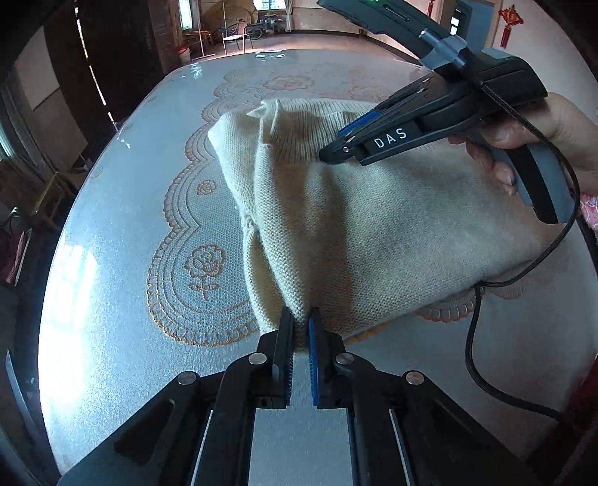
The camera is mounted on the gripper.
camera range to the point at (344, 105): 216 millimetres
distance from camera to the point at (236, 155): 176 millimetres
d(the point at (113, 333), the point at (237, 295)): 114 millimetres
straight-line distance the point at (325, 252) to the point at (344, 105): 185 millimetres
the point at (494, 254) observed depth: 137 millimetres
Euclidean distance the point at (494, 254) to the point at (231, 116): 277 millimetres
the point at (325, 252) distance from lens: 138 millimetres
